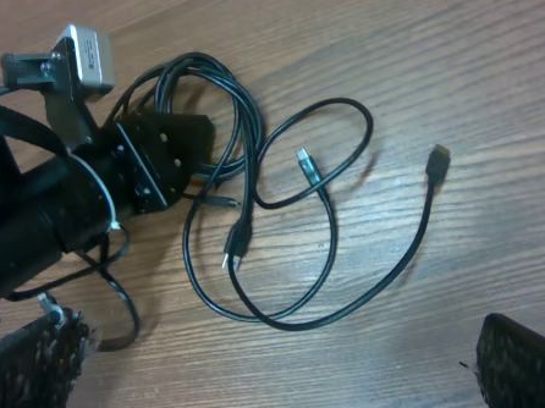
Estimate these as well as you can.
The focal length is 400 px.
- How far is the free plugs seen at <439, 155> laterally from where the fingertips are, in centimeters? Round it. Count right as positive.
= 11
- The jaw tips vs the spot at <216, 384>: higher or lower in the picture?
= higher
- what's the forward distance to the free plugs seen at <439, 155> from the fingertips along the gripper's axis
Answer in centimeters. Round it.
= 21
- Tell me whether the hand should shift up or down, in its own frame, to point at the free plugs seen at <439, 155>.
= down
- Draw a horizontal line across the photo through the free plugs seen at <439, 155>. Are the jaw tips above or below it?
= below
